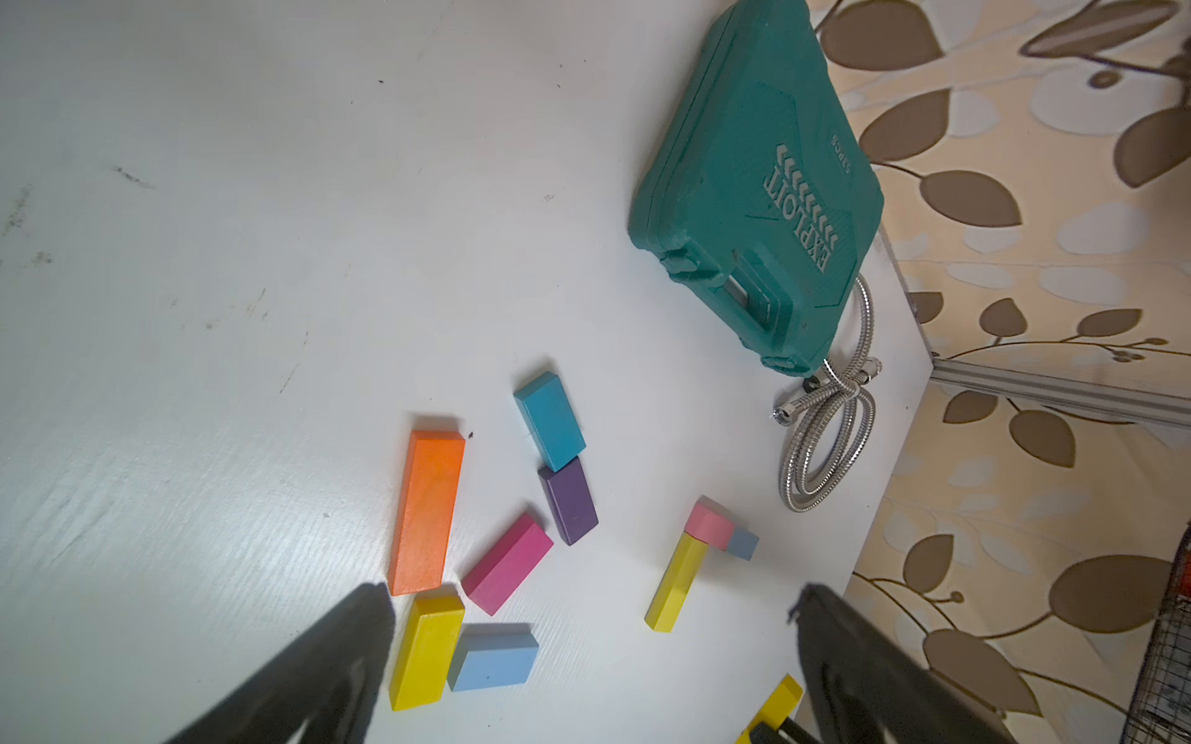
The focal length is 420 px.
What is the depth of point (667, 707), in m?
0.46
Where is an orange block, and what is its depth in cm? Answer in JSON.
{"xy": [436, 447], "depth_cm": 23.7}
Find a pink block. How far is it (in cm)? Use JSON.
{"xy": [498, 575], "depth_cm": 28.0}
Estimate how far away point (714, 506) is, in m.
0.43
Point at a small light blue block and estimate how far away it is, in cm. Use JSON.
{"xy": [494, 659], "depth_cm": 28.9}
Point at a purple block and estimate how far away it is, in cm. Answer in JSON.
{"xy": [568, 494], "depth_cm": 30.4}
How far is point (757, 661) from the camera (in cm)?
56.6
